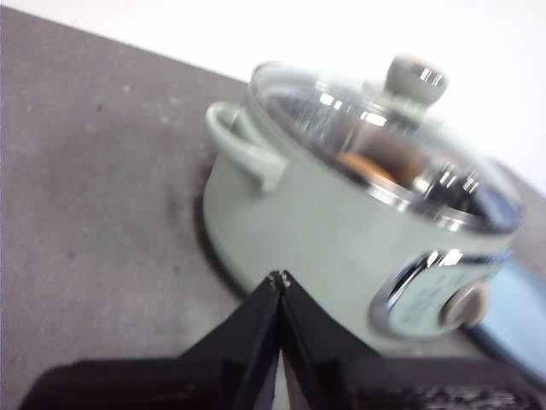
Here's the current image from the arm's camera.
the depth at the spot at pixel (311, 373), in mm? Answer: The depth is 75 mm.
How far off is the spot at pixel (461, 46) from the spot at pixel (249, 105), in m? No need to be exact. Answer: About 0.78 m, straight-line.
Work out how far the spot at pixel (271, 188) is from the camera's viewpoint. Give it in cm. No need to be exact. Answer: 25 cm or so.
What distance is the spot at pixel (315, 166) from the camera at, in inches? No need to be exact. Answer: I'd estimate 9 in.
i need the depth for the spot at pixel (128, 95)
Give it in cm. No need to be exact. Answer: Roughly 52 cm from the viewpoint.
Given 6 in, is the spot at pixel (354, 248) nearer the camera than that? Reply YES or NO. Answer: NO.
